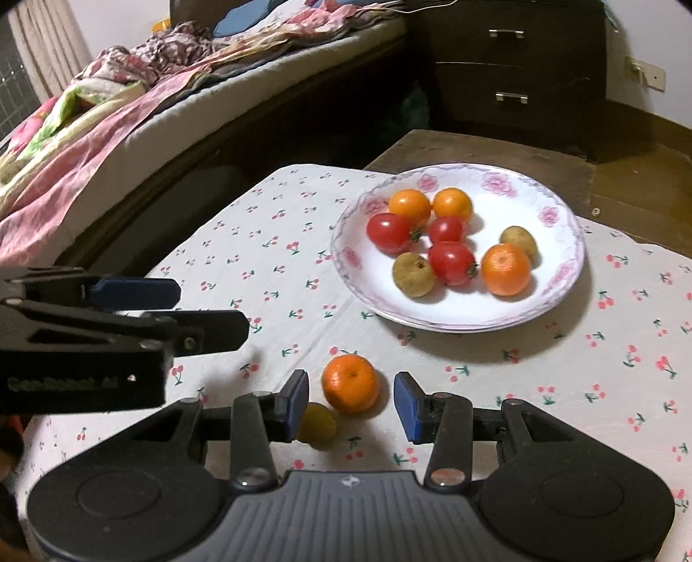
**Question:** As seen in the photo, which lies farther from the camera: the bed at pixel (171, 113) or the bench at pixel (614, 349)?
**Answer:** the bed

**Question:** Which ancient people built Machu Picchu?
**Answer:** The Inca built Machu Picchu.

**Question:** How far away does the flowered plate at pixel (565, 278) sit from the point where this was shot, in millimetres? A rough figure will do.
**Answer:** 172 millimeters

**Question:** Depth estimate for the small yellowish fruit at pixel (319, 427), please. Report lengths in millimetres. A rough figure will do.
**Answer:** 163 millimeters

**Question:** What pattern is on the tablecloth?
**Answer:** Small red cherries with green leaves

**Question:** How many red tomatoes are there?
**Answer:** Three

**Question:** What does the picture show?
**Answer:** A black robot gripper reaches over a patterned tablecloth towards some fruit, with a plate of more fruit and a bed behind.

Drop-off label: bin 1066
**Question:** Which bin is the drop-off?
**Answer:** Bin 1066

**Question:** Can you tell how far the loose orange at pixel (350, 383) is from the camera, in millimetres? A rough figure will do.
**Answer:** 163 millimeters

